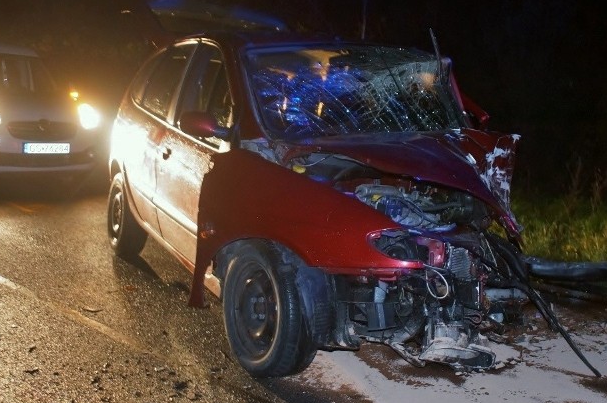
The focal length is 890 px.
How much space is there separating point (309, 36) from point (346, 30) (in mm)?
14231

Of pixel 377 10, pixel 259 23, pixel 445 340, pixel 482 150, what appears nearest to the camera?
pixel 445 340

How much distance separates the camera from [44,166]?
1032cm

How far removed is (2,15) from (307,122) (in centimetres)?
2642

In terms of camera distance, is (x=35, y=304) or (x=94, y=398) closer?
(x=94, y=398)

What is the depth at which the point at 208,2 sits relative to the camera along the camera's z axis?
9.83 meters

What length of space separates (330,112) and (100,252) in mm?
2936

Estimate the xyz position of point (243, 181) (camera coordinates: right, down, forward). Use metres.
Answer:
(-0.33, -0.11, 4.93)

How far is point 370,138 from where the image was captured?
5.37 metres

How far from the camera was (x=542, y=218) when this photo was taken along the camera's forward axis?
9.29 m

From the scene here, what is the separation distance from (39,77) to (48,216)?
123 inches

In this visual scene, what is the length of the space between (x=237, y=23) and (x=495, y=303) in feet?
17.1

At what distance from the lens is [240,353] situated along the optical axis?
16.8 ft

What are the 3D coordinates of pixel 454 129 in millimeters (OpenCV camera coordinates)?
(1019, -486, 5949)

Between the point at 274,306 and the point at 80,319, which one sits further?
the point at 80,319

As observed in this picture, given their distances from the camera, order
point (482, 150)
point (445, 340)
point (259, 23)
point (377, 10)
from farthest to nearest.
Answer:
point (377, 10)
point (259, 23)
point (482, 150)
point (445, 340)

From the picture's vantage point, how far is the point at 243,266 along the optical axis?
200 inches

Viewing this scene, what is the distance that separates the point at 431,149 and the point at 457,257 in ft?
2.36

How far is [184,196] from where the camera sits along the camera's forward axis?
5756 mm

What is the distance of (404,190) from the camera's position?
17.6 ft

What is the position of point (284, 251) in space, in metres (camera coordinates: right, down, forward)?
(-0.10, 0.27, 4.83)

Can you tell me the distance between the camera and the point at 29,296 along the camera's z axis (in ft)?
20.7
